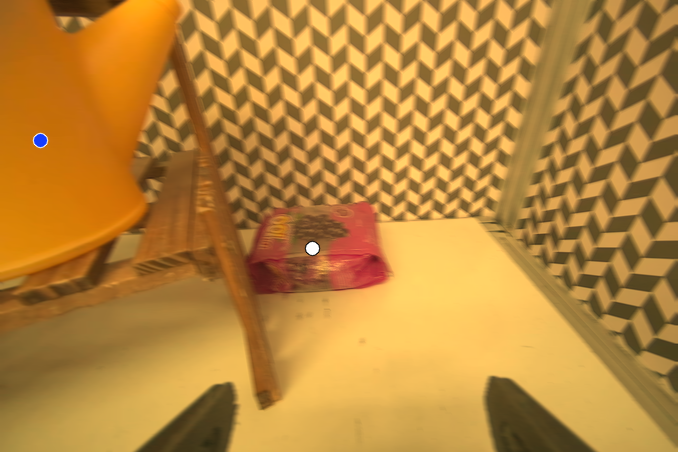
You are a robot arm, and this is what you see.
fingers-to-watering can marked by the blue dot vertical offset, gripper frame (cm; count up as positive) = 7.5
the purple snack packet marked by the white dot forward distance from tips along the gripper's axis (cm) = 21.0
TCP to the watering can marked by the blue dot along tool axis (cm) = 4.4
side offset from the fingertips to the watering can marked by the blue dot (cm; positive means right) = -12.1
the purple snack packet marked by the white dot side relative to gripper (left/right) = left
